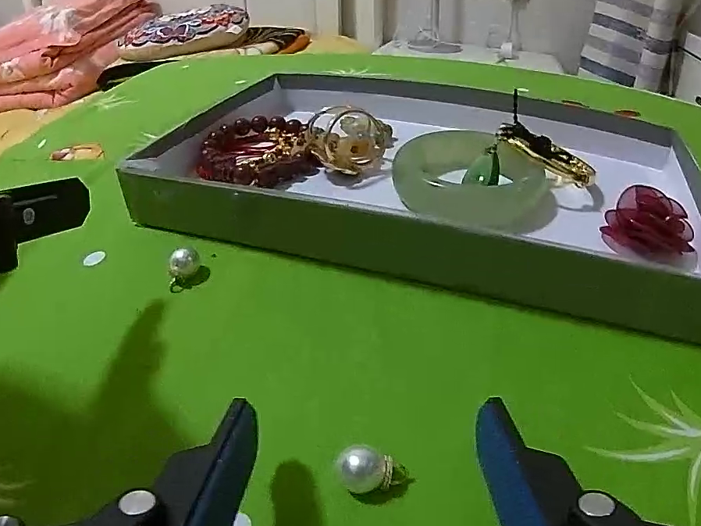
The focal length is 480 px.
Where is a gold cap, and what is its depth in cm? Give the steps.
Position in the image: (364, 470)
Endpoints: (338, 476), (394, 461)
Apparent size = sqrt((394 - 338)^2 + (476 - 461)^2) = 58 px
Actual size: about 1.6 cm
Distance = focal length * actual size / apparent size = 480 * 1.6 / 58 = 13.2 cm
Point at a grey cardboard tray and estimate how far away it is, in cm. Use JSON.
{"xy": [426, 245], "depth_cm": 17.8}
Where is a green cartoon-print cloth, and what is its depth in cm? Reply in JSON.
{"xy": [364, 355], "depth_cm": 16.5}
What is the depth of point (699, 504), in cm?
11.1
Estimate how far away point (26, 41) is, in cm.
105.9
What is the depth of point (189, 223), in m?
0.22
